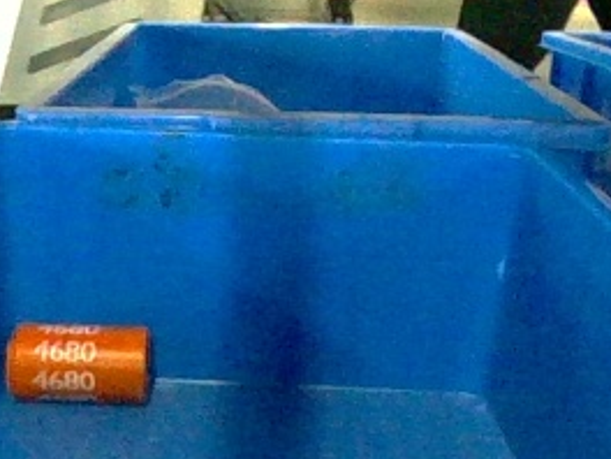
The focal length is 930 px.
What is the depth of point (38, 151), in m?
0.520
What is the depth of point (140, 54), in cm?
92.4
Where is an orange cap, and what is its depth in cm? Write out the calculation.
Pixel: (96, 365)
Edge pixels: (8, 363), (149, 363)
Apparent span = 149 - 8 = 141 px
Actual span ≈ 7.9 cm
Distance = focal length × actual span / apparent span = 930 × 7.9 / 141 = 52.1 cm
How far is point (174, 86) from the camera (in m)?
0.778
